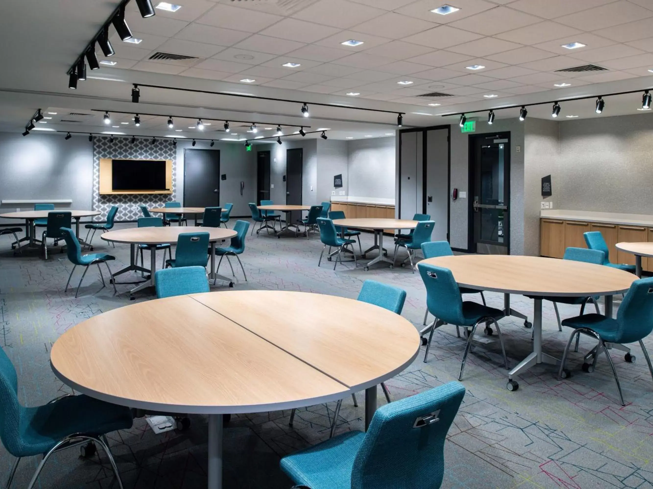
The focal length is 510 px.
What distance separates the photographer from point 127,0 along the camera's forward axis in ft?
12.8

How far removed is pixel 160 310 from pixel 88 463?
2.96ft

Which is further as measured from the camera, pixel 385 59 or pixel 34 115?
pixel 34 115

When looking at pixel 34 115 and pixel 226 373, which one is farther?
pixel 34 115

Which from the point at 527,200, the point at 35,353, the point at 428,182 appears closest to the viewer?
the point at 35,353

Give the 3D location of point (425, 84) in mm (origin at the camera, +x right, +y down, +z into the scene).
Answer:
(1438, -2331, 7468)

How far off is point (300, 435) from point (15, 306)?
4679 millimetres

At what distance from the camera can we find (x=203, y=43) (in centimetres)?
535

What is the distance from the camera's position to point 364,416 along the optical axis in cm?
333

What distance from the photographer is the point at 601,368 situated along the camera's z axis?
4.31 m

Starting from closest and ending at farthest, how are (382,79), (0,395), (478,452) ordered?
(0,395)
(478,452)
(382,79)

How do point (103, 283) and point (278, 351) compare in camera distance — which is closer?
point (278, 351)

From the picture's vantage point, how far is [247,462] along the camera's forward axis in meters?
2.83

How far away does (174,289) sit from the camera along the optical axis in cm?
372

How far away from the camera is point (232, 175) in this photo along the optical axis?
19.8 metres

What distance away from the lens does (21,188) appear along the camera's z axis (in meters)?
15.9

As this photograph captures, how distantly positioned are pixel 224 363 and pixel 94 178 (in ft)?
55.0

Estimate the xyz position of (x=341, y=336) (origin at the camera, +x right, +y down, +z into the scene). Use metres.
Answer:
(0.08, 0.46, 2.54)

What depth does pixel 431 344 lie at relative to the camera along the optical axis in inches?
195

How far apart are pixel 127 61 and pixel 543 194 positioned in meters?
8.13

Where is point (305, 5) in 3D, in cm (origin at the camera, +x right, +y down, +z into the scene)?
(-17, -193, 415)

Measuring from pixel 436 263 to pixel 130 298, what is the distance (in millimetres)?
4041

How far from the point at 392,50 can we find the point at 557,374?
3.63 meters
